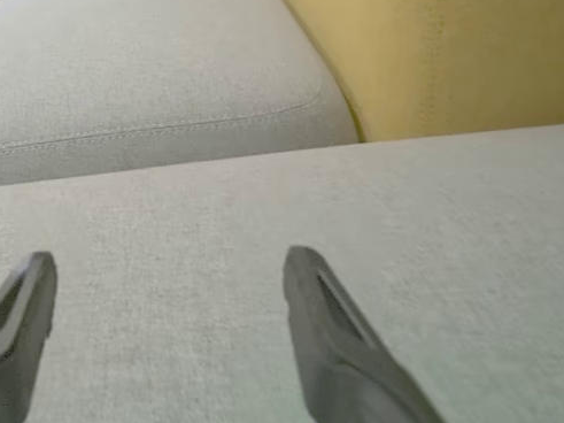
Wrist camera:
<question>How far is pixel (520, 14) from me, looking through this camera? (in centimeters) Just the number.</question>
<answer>46</answer>
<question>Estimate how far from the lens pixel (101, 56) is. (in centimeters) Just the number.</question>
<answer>60</answer>
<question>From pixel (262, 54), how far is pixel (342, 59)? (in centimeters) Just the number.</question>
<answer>10</answer>
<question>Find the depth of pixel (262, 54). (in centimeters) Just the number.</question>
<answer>61</answer>
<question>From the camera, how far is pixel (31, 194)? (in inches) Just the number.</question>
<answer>13</answer>
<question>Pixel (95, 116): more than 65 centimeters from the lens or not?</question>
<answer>Nope</answer>
